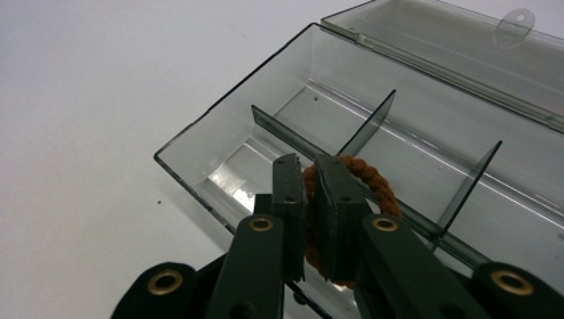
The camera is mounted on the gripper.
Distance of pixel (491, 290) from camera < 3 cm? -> no
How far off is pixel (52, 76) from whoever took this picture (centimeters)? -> The camera is 24.5 cm from pixel (52, 76).
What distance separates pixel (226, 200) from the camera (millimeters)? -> That's 168 mm.
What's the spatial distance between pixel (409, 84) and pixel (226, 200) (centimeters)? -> Somewhere around 12.2 cm.
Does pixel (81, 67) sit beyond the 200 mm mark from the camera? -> yes
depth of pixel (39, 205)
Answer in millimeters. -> Roughly 180 mm from the viewpoint.
